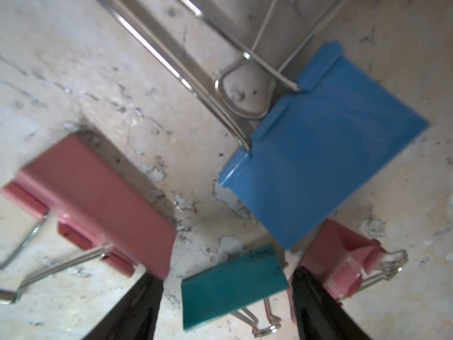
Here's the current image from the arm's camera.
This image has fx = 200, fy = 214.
How far to the left or right of where the gripper is pointing is the teal binder clip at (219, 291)? Tell me briefly. Something like 0.2 in left.
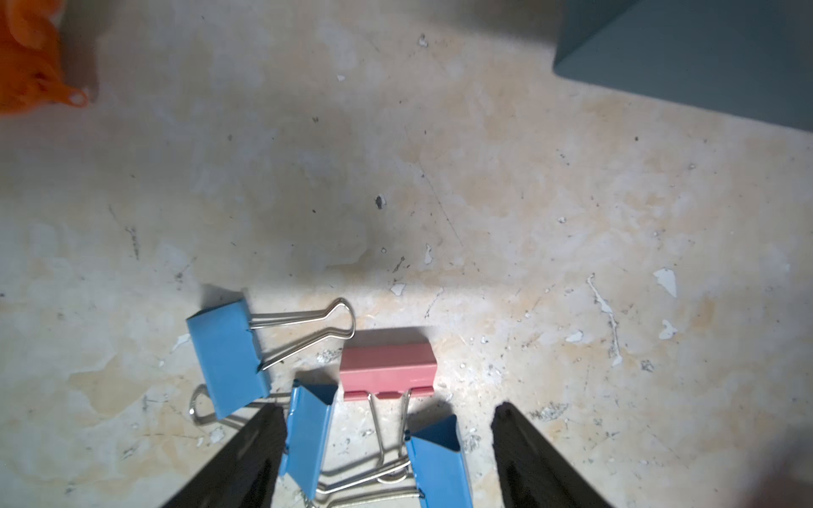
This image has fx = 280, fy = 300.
How far to the left or right of where the gripper is pointing is the blue binder clip at (221, 327)? Tell me briefly. Something like 3.5 in left.
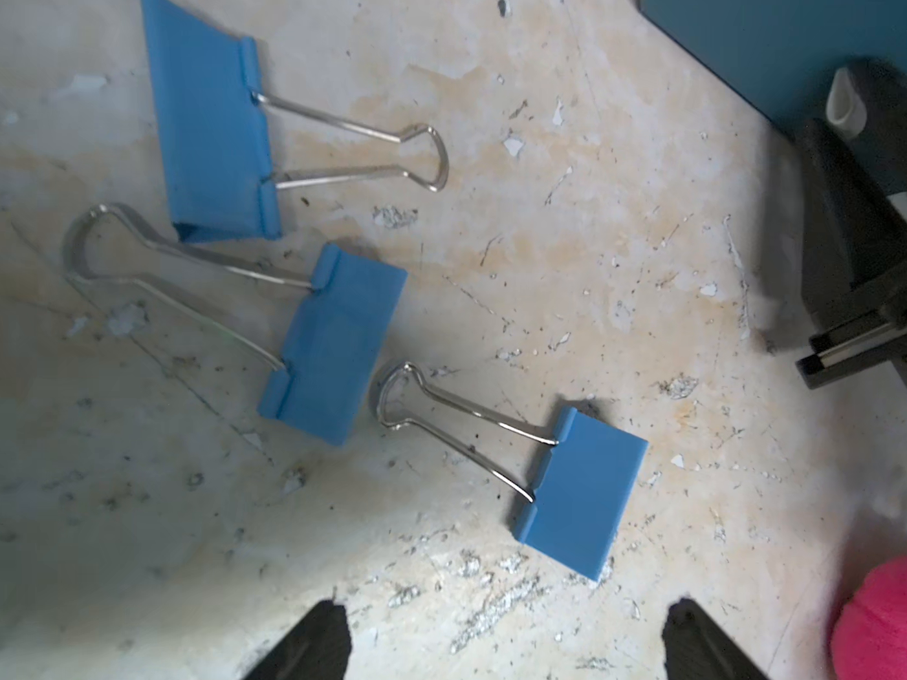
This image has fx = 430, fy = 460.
How far to the left or right of where the gripper is pointing is the blue binder clip at (324, 362)? Tell me briefly. Something like 2.1 in left.
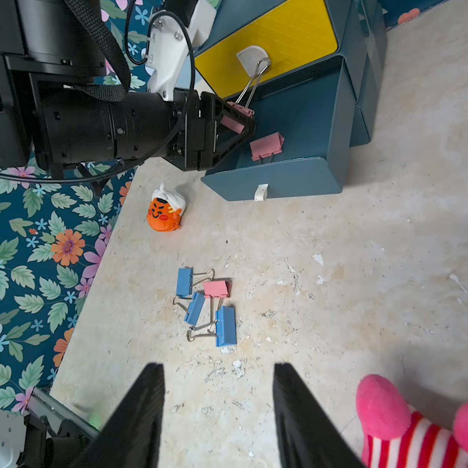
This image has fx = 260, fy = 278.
How far to the left or right of where the gripper is pointing is the pink clip at (265, 147)? Tell me briefly. Something like 2.7 in right.
